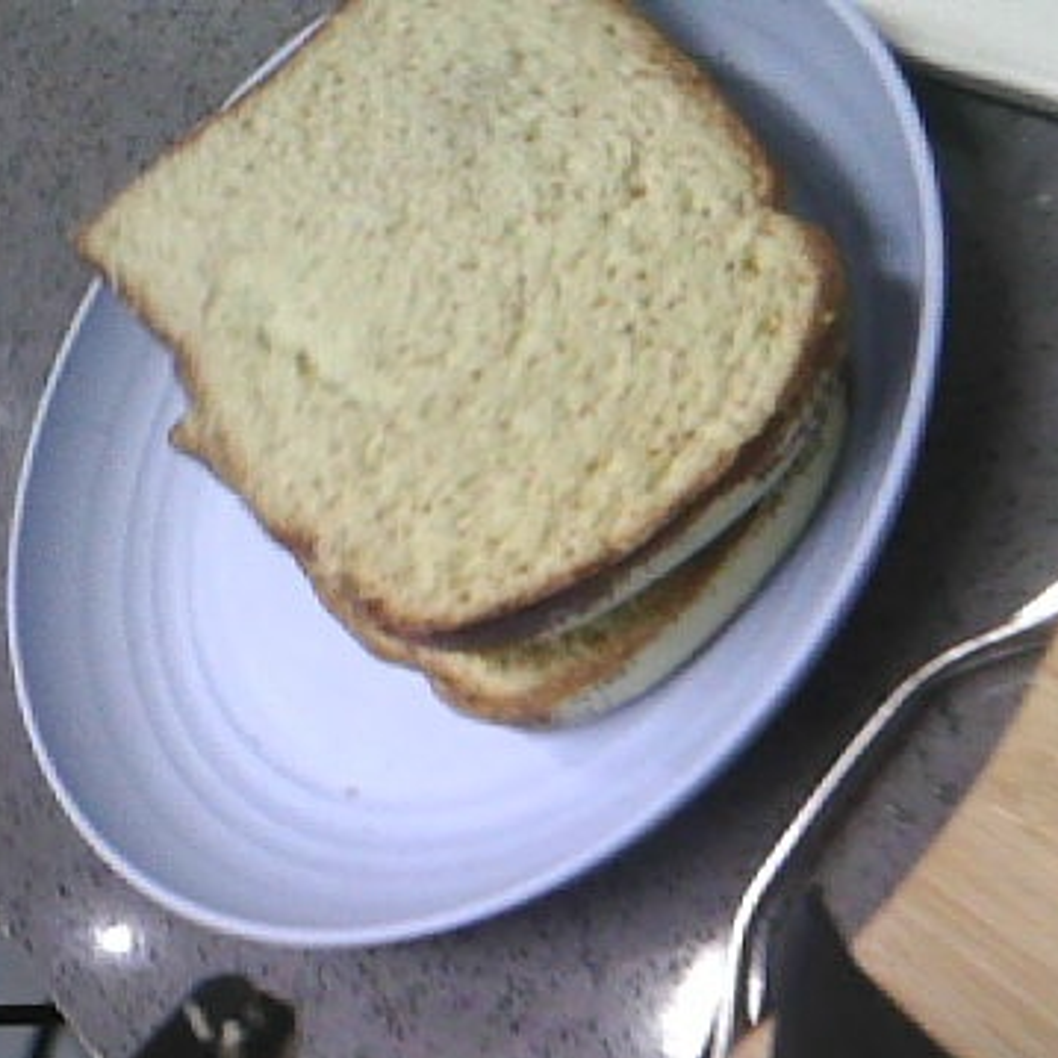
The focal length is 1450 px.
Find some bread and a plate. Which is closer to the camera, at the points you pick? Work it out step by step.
Bread: at (487, 296), depth ≈ 25.1 cm
Plate: at (278, 782), depth ≈ 32.4 cm
Compare the depths: 25.1 < 32.4
Closer: bread
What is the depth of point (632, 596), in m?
0.255
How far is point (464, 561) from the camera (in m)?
0.243
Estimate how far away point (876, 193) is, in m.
0.250
